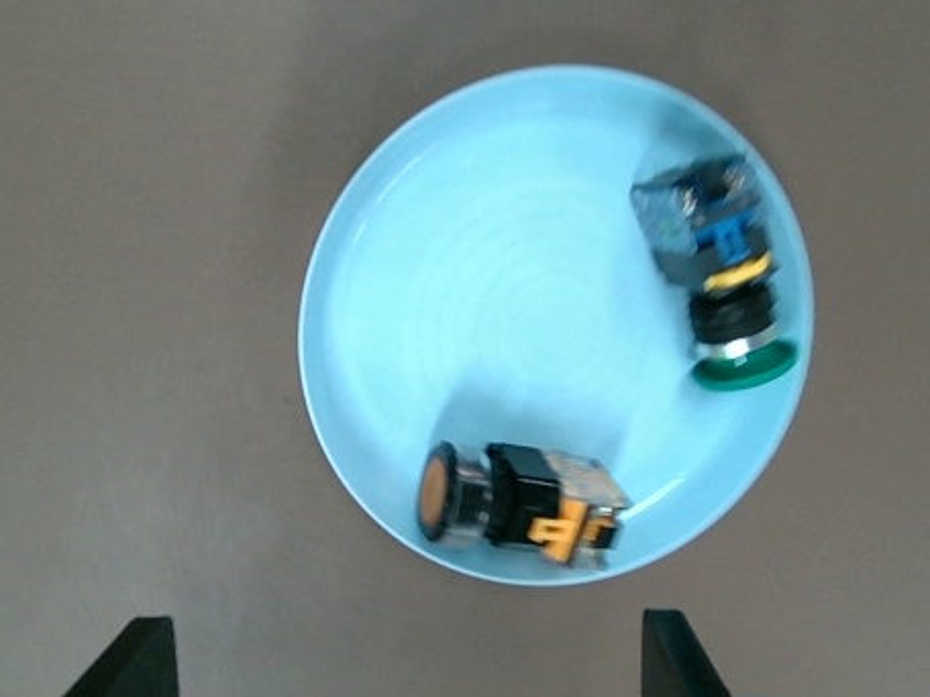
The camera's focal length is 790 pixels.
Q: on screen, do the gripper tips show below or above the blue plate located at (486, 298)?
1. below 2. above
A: 1
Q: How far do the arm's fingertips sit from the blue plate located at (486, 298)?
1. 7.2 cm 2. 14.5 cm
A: 2
